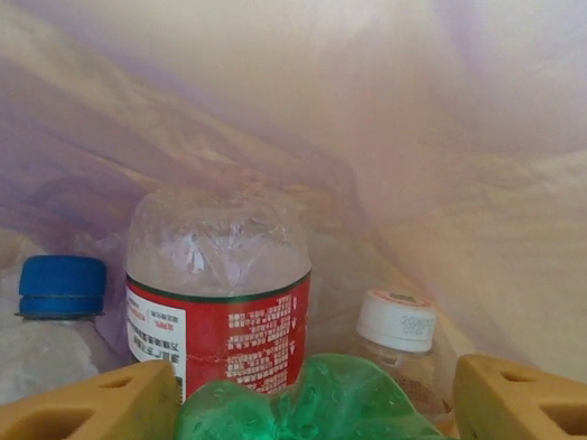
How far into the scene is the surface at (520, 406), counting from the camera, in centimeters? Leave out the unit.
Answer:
6.8
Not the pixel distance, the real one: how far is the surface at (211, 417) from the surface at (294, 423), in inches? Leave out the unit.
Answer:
0.7
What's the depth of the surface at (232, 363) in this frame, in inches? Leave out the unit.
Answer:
5.1
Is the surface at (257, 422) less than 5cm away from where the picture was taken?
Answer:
No
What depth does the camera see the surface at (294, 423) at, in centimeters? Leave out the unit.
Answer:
9.2
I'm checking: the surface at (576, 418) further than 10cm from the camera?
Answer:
No
